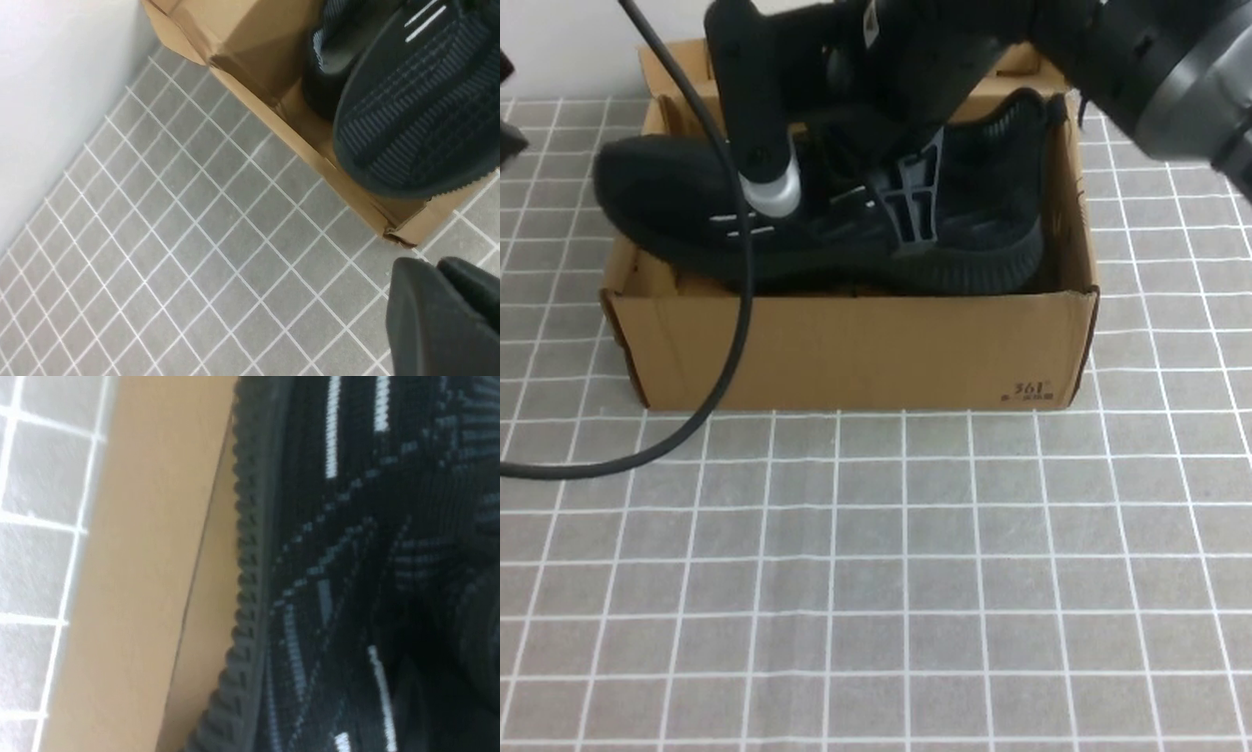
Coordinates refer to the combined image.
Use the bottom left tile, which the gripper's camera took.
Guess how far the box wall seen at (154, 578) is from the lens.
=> ~19.9 cm.
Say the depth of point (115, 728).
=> ~20.6 cm.
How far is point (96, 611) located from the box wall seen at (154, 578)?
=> ~6.2 cm.
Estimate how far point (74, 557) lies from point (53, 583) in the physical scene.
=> ~1.7 cm.
